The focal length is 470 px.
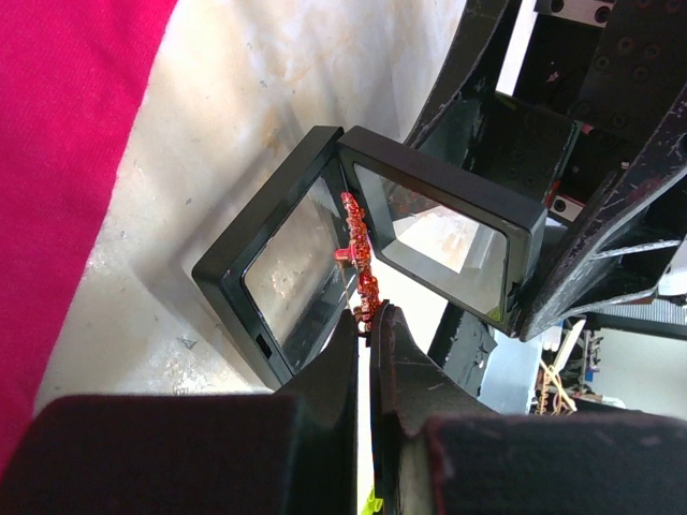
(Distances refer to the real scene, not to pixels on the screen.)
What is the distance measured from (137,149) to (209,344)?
0.198ft

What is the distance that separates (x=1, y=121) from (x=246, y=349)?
0.277 feet

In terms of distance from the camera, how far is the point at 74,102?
98 millimetres

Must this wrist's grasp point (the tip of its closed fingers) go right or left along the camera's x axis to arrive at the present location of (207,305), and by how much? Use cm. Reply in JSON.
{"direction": "left", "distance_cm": 5.0}

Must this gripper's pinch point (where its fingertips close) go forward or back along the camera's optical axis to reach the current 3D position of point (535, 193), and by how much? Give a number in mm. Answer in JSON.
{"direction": "forward", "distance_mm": 62}

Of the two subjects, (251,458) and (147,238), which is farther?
(147,238)

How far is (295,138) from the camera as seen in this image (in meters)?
0.17

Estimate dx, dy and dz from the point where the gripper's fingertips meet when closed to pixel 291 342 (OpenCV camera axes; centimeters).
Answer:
(-2.7, 1.0, 1.0)

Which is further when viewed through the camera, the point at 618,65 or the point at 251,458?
the point at 618,65

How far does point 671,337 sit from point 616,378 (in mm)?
657

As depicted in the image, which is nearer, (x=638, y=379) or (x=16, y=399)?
(x=16, y=399)

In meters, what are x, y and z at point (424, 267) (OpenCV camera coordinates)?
(0.033, 0.004, 0.186)

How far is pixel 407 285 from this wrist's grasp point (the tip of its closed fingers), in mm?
133

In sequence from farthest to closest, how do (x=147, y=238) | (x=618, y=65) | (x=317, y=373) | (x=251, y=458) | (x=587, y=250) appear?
(x=618, y=65) → (x=587, y=250) → (x=147, y=238) → (x=317, y=373) → (x=251, y=458)

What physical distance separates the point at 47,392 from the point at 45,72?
66mm

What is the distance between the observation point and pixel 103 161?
0.10 metres

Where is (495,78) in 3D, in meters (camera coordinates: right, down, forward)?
(0.068, -0.081, 0.204)

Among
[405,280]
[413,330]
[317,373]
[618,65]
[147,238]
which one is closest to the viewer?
[317,373]

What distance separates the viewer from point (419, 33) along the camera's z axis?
252mm

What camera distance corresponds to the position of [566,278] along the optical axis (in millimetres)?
141

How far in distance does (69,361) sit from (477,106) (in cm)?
18.0

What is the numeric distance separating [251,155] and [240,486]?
0.13 m

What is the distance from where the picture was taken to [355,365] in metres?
0.10

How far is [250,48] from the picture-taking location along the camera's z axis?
0.14 m

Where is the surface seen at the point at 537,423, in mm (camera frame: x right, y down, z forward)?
(14, 12, 32)

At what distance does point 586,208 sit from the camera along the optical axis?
148 mm

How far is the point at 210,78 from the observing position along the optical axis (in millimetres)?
132
